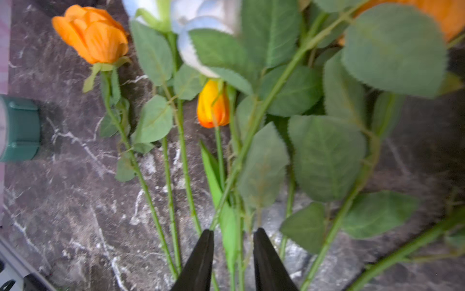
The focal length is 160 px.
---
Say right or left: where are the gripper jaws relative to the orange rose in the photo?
right
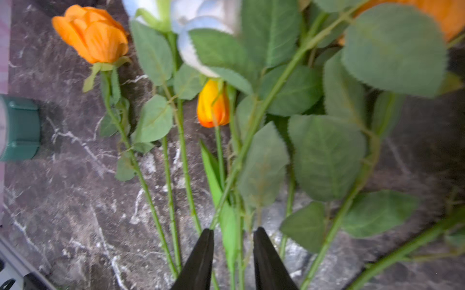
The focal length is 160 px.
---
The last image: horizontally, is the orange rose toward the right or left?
left
